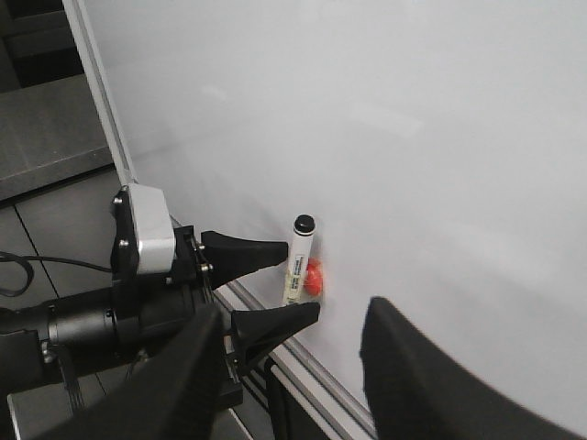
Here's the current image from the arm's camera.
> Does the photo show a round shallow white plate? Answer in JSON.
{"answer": false}
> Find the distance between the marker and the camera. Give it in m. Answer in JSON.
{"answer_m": 0.326}
